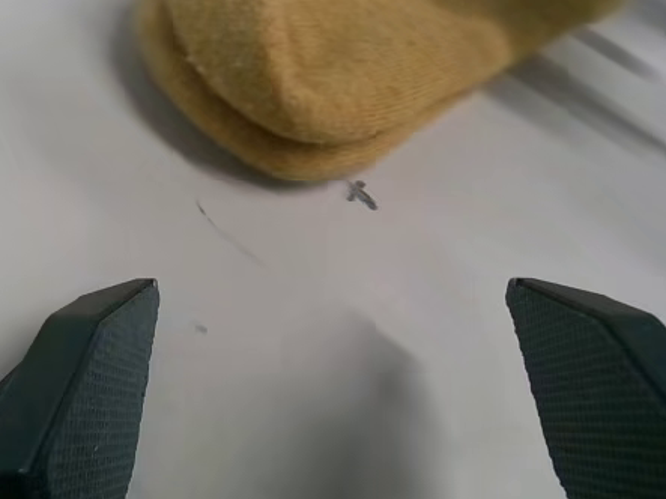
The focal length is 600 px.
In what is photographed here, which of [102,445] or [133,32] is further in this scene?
[133,32]

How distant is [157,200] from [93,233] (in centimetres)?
1.4

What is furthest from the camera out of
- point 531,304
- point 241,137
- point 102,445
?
point 241,137

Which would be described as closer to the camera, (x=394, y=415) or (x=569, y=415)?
(x=569, y=415)

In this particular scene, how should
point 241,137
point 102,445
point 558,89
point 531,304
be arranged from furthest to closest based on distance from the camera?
point 558,89 → point 241,137 → point 531,304 → point 102,445

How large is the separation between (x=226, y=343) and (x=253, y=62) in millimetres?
56

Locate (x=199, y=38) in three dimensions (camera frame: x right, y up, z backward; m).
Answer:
(-0.027, 0.043, -0.120)

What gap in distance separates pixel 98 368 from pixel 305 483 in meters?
0.042

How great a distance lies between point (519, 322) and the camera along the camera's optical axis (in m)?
0.106

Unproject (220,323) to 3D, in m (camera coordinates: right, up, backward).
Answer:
(-0.020, -0.013, -0.105)

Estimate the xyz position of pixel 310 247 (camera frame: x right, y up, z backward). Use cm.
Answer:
(-0.5, 0.0, -12.2)

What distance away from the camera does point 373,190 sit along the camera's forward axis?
5.40 inches

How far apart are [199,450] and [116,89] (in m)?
0.077

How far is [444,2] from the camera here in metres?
0.175

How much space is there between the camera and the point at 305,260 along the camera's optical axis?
120 mm

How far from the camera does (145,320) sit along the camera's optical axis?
0.307 feet

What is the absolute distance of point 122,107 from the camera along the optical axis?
0.122m

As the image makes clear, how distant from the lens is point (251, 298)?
0.110 m

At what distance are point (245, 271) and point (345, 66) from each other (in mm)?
50

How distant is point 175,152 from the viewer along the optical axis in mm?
121

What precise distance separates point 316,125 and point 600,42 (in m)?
0.153

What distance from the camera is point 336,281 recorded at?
0.120 m
